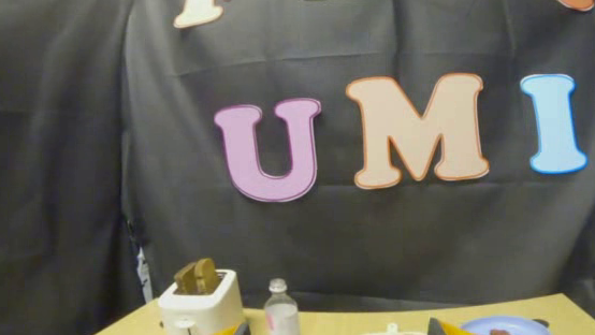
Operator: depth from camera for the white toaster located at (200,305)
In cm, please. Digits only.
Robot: 56.1
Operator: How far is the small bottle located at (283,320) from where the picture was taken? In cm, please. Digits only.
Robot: 56.0
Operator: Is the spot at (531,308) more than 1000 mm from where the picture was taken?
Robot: No
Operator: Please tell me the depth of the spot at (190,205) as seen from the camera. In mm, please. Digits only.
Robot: 1058
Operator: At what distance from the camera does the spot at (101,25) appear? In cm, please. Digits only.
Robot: 99.4
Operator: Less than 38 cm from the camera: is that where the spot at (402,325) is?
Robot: No
